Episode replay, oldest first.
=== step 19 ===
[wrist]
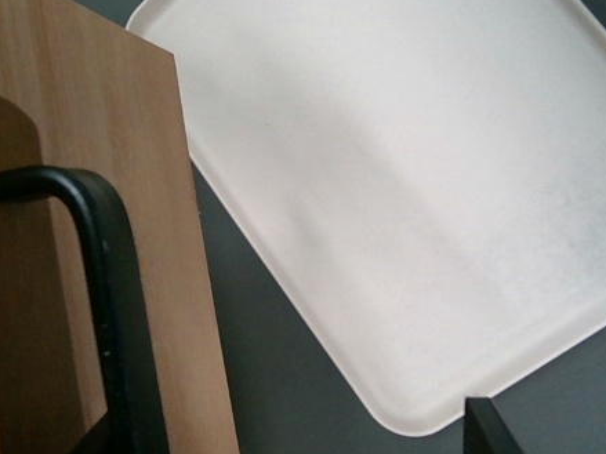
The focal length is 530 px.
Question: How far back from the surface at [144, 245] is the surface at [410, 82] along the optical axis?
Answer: approximately 6.3 in

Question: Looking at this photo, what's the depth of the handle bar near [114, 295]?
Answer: approximately 4.8 in

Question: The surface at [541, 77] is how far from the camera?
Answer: approximately 13.1 in

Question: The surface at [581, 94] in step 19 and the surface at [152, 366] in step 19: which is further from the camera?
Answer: the surface at [581, 94] in step 19

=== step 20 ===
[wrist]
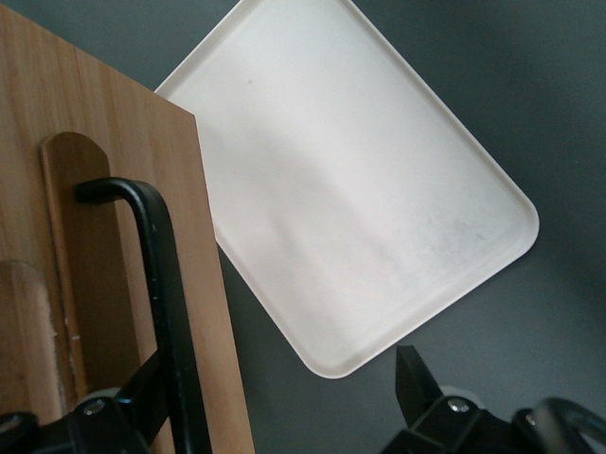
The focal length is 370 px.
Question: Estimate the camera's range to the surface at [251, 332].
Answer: approximately 16.2 in

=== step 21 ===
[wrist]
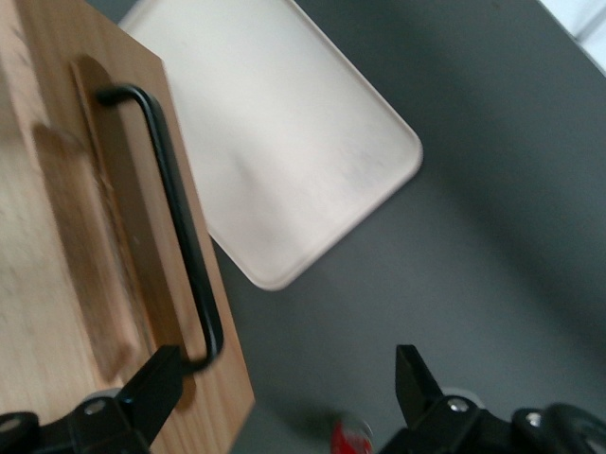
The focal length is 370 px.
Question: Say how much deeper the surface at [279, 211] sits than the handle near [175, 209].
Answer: approximately 10.7 in

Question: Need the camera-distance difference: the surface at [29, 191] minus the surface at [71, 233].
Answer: approximately 3.7 in

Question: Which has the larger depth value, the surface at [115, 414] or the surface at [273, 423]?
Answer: the surface at [273, 423]

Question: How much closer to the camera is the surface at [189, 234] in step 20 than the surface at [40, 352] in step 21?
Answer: 1.7 in

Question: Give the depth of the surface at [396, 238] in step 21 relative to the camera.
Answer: approximately 17.6 in

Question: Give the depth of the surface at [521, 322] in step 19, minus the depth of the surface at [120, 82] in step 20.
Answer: 6.3 in

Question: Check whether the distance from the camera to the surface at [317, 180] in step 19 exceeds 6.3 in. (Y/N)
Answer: Y

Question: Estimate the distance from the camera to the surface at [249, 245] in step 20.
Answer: approximately 16.1 in

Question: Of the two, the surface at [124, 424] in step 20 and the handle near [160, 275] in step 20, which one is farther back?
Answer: the handle near [160, 275] in step 20

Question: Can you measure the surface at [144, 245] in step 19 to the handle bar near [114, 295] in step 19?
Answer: approximately 3.2 in

